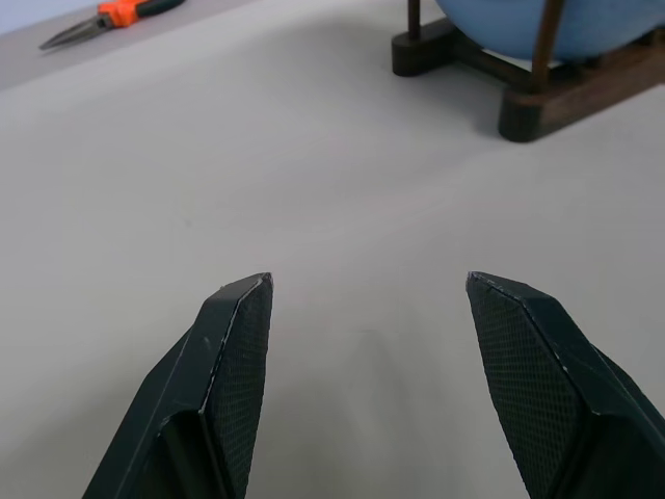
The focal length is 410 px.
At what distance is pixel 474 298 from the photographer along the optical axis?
3.87 inches

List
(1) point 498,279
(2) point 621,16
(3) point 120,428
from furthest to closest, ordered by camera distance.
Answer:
(2) point 621,16, (1) point 498,279, (3) point 120,428

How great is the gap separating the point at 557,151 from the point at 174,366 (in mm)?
193

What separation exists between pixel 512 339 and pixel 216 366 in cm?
5.4

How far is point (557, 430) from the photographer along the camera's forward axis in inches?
2.49

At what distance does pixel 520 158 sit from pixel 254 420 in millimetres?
170

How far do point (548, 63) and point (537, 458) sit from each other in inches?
6.55

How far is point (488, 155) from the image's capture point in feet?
0.637

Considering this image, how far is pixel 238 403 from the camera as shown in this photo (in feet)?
0.231

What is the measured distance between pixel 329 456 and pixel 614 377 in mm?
70

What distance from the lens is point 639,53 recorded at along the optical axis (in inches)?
7.72

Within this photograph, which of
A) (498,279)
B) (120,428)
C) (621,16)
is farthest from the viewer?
(621,16)

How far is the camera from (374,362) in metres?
0.123

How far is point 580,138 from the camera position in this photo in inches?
7.64

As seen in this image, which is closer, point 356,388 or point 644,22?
point 356,388

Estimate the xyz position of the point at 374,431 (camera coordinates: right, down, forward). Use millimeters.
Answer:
(11, 48, 108)

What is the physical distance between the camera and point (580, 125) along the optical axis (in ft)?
0.655

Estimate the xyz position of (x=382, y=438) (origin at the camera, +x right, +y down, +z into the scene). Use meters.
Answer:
(0.013, 0.049, 0.107)

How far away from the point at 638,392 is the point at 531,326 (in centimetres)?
1.7

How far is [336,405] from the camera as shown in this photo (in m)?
0.115

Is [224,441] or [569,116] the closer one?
[224,441]

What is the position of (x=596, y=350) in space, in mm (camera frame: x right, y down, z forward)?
(43, 16, 65)

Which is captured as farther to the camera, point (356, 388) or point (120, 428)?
point (356, 388)
